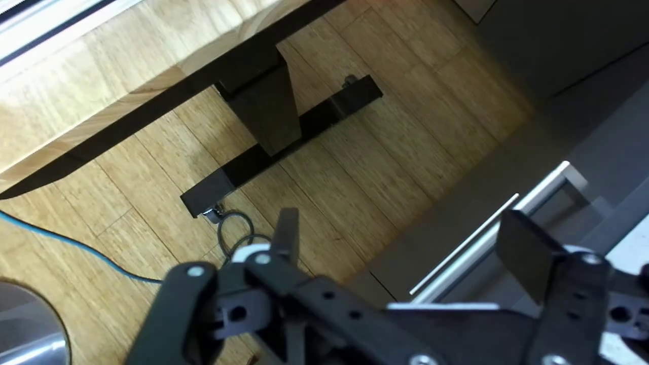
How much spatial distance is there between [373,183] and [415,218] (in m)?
0.160

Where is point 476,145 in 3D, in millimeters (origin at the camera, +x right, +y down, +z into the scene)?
(449, -115, 1121)

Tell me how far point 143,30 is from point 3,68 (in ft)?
0.399

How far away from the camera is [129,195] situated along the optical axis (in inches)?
43.72

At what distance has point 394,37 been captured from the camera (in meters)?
1.156

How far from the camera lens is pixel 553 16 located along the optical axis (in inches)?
32.84

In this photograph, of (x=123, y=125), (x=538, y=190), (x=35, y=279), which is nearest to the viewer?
(x=538, y=190)

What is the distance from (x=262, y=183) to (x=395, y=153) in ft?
1.353

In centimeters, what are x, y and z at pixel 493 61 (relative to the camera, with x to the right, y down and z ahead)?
(51.3, -37.7, 114.9)

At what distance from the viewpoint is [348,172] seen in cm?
112.0

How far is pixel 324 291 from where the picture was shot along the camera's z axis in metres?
0.093

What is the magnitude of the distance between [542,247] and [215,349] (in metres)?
0.112

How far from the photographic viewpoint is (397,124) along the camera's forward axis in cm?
113.2

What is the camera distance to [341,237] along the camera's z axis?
110.0 centimetres

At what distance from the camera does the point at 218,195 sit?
3.294ft

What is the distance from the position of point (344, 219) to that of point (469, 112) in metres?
0.503

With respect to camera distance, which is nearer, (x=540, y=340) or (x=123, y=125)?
(x=540, y=340)

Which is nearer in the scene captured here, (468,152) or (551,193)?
(551,193)

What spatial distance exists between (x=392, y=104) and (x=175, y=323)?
1.111m

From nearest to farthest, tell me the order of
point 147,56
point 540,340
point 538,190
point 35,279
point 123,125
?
point 540,340
point 538,190
point 147,56
point 123,125
point 35,279

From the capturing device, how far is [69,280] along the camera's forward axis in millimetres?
1099

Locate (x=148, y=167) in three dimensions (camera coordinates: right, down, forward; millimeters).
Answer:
(-536, -49, 1117)
